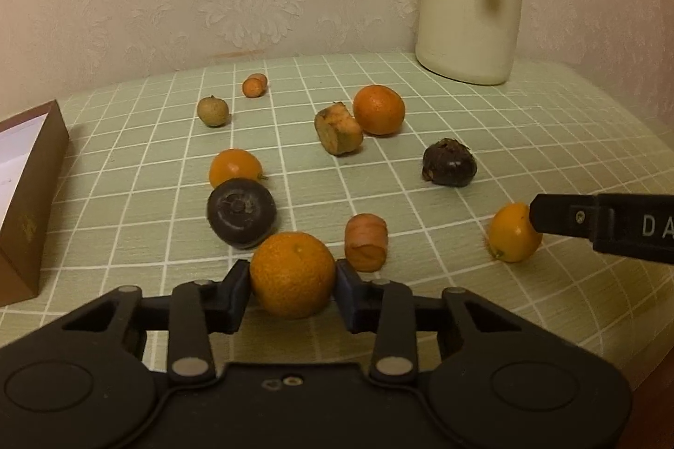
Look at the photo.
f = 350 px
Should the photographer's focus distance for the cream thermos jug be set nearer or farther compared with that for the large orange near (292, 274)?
farther
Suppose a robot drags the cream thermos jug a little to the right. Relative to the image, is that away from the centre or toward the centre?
away from the centre
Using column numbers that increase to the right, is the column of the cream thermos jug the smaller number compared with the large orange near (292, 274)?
no
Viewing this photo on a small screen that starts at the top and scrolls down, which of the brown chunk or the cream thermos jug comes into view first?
the cream thermos jug
